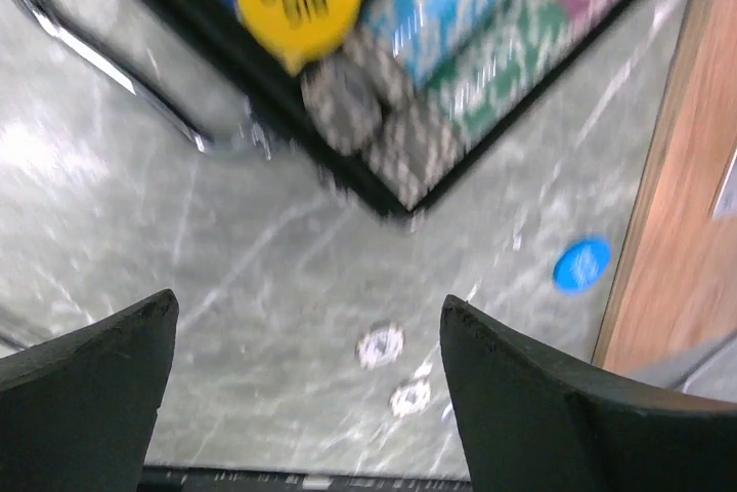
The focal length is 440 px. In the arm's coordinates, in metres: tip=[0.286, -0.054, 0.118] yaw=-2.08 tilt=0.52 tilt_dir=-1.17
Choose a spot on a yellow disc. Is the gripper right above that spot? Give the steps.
Yellow disc: pixel (299, 28)
Going straight down, the gripper lands at: (249, 191)
Gap right in the image ≈ 0.016 m
Gap up in the image ≈ 0.081 m
Image right, in the arm's axes = (cos(yaw), sin(yaw)) = (cos(-2.08), sin(-2.08)) = (-0.487, -0.873)
Image up, in the arm's axes = (-sin(yaw), cos(yaw)) = (0.873, -0.487)
Move = gap right × image right + gap up × image up = 0.016 × (-0.487, -0.873) + 0.081 × (0.873, -0.487) = (0.063, -0.053) m
New position = tip + move = (0.286, -0.054) + (0.063, -0.053) = (0.349, -0.107) m
Length of the move = √(0.063² + (-0.053)²) = 0.082 m
Lined up (within 0.02 m)? 0.082 ≥ 0.02, so no
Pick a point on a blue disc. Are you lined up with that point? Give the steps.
Blue disc: pixel (581, 265)
Going straight down, the gripper lands at: (249, 191)
Gap right in the image ≈ 0.260 m
Gap up in the image ≈ -0.090 m
Image right, in the arm's axes = (cos(yaw), sin(yaw)) = (cos(-2.08), sin(-2.08)) = (-0.487, -0.873)
Image up, in the arm's axes = (-sin(yaw), cos(yaw)) = (0.873, -0.487)
Move = gap right × image right + gap up × image up = 0.260 × (-0.487, -0.873) + (-0.090) × (0.873, -0.487) = (-0.205, -0.183) m
New position = tip + move = (0.286, -0.054) + (-0.205, -0.183) = (0.081, -0.237) m
Length of the move = √((-0.205)² + (-0.183)²) = 0.275 m
Lined up (within 0.02 m)? 0.275 ≥ 0.02, so no
